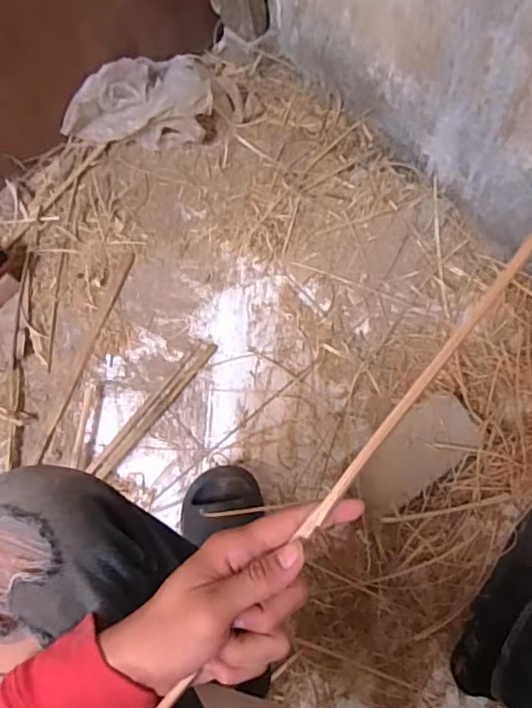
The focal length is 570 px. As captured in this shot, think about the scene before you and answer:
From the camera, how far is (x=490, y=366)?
0.871 meters

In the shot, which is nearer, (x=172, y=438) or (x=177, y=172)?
(x=172, y=438)

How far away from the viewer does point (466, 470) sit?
31.07 inches

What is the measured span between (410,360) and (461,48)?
0.428m

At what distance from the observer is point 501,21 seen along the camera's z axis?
0.714m

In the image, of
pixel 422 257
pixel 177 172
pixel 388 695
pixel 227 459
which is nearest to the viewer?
pixel 388 695

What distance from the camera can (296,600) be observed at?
326mm

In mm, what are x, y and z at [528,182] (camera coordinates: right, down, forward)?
(385, -243, 829)

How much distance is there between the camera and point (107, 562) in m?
0.385

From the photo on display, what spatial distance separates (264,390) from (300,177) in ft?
1.263

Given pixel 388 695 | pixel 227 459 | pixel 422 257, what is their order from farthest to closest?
pixel 422 257 → pixel 227 459 → pixel 388 695

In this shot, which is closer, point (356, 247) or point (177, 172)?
point (356, 247)

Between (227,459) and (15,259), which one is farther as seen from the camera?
(15,259)

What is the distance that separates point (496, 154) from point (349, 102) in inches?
13.26

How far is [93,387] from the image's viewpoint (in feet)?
3.132

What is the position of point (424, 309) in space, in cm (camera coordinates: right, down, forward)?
(26.9, -6.9, 94.4)

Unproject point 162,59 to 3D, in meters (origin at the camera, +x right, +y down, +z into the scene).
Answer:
(-0.177, -0.522, 1.138)

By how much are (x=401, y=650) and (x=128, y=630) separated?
22.60 inches

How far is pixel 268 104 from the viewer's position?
3.661ft

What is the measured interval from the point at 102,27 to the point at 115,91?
0.296ft

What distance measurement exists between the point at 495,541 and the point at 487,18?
0.687 m

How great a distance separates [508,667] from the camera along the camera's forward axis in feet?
1.948

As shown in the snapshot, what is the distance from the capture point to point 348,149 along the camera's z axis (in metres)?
1.071
